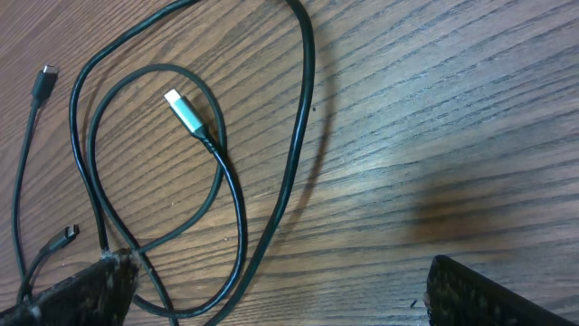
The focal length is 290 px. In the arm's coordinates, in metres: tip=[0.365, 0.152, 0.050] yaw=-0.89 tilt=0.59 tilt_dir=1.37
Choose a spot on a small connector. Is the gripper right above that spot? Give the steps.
Small connector: pixel (47, 76)
Where the gripper would land: (333, 231)
Gap right in the picture: about -0.245 m
Gap up in the picture: about 0.108 m
Picture right, in the arm's axes = (cos(yaw), sin(yaw)) = (cos(-0.89), sin(-0.89)) = (0.629, -0.777)
Picture up, in the arm's axes = (-sin(yaw), cos(yaw)) = (0.777, 0.629)
Move = gap right * picture right + gap up * picture up = -0.245 * (0.629, -0.777) + 0.108 * (0.777, 0.629) = (-0.070, 0.258) m
Target = tip + move = (0.365, 0.152) + (-0.070, 0.258) = (0.295, 0.410) m
Length of the move = sqrt((-0.070)^2 + 0.258^2) = 0.267 m
Lined up (within 0.02 m)? 0.267 >= 0.02, so no
